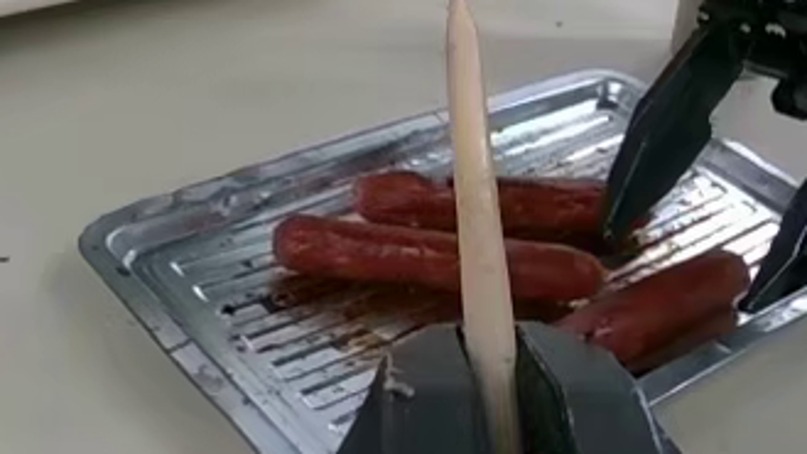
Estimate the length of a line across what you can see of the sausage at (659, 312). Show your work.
Physical size ≈ 2.0 cm
Opposite edges: (645, 279), (674, 347)
Size in the image = √((674 - 645)² + (347 - 279)²) = 74 px
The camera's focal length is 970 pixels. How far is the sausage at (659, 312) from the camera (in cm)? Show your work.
Depth = focal length × physical size / size in the image = 970 × 2.0 / 74 = 26.2 cm
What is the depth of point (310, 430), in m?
0.21
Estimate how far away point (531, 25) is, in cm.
45.8
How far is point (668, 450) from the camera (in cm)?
7.2
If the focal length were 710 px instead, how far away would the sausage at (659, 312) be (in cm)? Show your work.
Depth = focal length × physical size / size in the image = 710 × 2.0 / 74 = 19.2 cm
